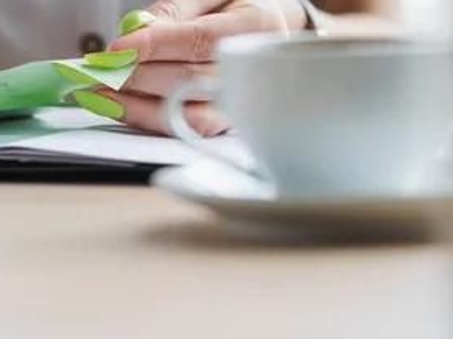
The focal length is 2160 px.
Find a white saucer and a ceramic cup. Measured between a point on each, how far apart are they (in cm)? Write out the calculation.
White saucer: at (310, 213), depth ≈ 88.8 cm
Ceramic cup: at (331, 109), depth ≈ 90.8 cm
Gap across the image ≈ 4.3 cm
Depth gap = 90.8 − 88.8 = 2.0 cm
Total distance = √(gap across the image² + depth gap²) = √(4.3² + 2.0²) = 4.7 cm
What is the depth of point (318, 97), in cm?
90.7
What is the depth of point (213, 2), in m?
1.301
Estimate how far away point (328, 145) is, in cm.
91.5
